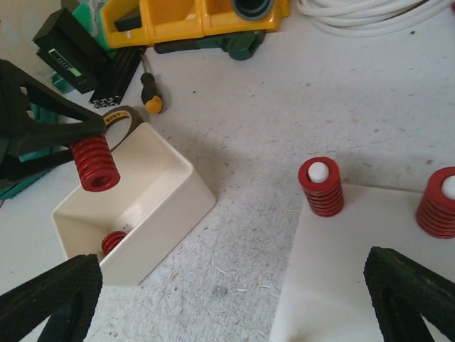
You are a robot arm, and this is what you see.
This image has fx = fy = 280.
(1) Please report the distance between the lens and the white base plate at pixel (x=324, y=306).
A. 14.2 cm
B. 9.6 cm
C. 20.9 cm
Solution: C.
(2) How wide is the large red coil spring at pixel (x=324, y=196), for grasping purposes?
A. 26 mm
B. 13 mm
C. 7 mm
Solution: A.
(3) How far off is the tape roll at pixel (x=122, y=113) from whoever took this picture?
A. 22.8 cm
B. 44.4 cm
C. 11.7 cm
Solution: B.
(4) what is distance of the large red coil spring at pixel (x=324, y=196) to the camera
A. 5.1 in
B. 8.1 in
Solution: B.
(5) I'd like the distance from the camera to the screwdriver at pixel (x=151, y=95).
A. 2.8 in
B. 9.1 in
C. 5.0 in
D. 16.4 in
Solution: D.
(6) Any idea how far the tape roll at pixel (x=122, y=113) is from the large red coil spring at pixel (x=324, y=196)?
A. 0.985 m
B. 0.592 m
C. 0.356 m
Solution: C.
